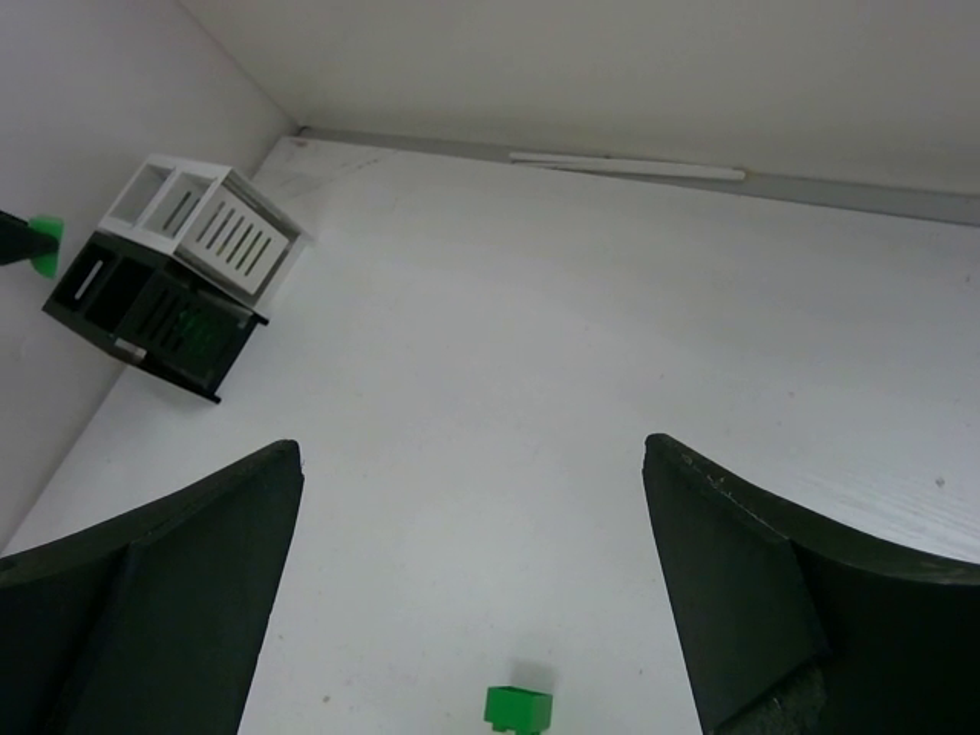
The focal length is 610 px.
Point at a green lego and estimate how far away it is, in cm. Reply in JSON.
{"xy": [522, 711], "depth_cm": 35.8}
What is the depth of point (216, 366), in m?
0.658
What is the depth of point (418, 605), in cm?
45.1
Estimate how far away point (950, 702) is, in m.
0.055
